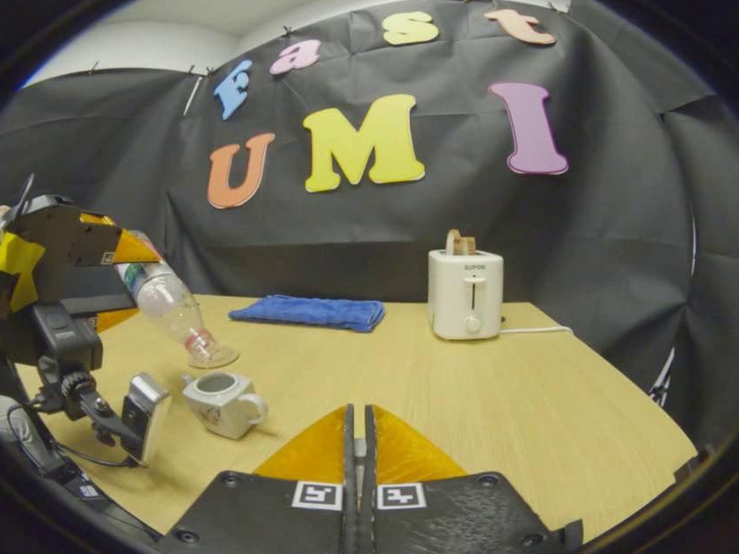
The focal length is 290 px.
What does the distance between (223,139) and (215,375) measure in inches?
41.37

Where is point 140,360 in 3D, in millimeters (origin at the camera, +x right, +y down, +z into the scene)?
(-410, 167, 357)

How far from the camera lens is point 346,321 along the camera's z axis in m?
0.556

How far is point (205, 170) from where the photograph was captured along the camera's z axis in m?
0.890

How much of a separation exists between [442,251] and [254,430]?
1.721ft

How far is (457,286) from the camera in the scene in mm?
437

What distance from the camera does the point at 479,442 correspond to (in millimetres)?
199

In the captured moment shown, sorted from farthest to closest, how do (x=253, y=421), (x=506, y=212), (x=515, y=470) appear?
(x=506, y=212)
(x=253, y=421)
(x=515, y=470)

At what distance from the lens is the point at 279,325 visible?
580 mm

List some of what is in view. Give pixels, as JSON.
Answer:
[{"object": "bottle", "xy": [169, 300]}]

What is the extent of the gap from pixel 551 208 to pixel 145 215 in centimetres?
139.0

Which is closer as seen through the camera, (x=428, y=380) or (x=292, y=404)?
(x=292, y=404)

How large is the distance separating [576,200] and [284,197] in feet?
2.559

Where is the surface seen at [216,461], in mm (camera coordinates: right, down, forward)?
(-135, 185, 170)

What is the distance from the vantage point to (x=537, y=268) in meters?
0.594

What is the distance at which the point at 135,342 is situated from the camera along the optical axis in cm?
43.5

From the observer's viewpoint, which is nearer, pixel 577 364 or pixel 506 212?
pixel 577 364

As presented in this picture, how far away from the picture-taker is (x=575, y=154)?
0.466m
